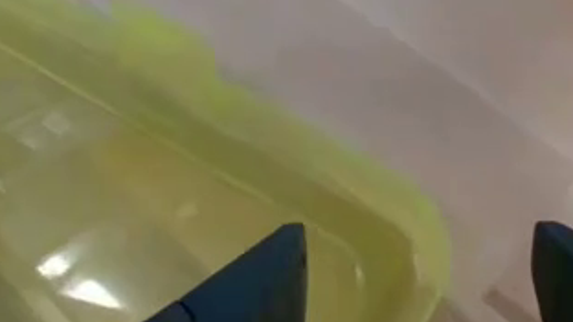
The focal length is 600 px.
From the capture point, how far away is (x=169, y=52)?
0.210m

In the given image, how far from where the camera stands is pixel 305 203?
179mm

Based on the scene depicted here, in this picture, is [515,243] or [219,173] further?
[219,173]

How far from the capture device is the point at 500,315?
6.06 inches

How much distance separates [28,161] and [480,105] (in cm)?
15.0

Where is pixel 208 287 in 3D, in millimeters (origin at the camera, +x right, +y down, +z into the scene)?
(-10, 17, 80)

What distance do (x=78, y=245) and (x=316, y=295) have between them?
0.079 m

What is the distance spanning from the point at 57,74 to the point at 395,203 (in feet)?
0.423

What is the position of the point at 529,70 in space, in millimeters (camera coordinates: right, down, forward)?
(74, -27, 171)

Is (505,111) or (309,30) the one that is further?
(309,30)

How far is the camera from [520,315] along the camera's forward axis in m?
0.152

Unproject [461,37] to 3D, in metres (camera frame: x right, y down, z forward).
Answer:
(0.055, -0.039, 0.181)

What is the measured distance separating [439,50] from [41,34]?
144 millimetres

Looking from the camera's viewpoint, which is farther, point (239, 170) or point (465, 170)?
point (239, 170)

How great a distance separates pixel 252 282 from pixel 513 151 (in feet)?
0.364

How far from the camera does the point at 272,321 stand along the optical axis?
0.080m

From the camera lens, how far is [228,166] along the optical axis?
19.1 cm

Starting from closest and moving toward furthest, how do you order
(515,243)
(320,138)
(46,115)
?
(515,243) → (320,138) → (46,115)

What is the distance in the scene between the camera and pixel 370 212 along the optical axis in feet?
0.566

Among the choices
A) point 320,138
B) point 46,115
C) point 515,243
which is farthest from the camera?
point 46,115

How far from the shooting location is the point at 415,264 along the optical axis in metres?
0.164

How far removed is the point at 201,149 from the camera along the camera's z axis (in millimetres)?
195

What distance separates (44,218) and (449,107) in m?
0.134
